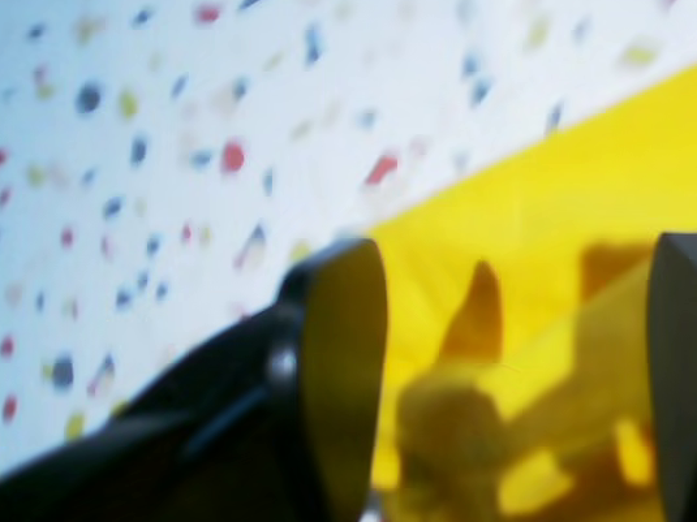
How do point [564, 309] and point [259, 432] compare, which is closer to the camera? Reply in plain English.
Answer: Point [259, 432] is nearer.
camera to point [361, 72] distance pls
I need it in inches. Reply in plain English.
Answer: 10.0in, roughly.
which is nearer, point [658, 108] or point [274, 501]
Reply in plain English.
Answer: Point [274, 501] sits closer.
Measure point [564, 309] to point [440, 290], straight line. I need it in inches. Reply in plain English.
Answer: 1.6in or so.
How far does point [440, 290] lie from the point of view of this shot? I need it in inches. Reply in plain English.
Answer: It's roughly 8.5in from the lens.
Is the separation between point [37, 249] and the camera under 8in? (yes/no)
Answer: no
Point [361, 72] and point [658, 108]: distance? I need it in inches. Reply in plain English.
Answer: Looks like 4.2in.
